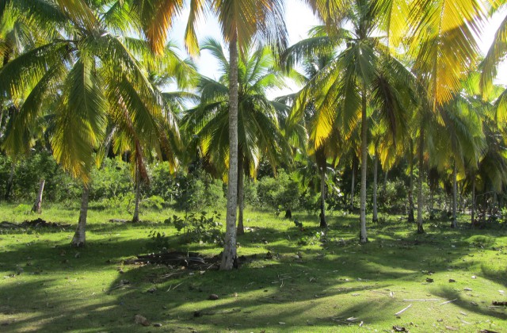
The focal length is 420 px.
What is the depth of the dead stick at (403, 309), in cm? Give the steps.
Endpoints: (395, 315), (412, 304)
Real size ≈ 32.0 cm
Size in the image = √((412 − 395)² + (315 − 304)²) = 20 px
Depth = focal length × real size ÷ size in the image = 420 × 32.0 ÷ 20 = 672.0 cm
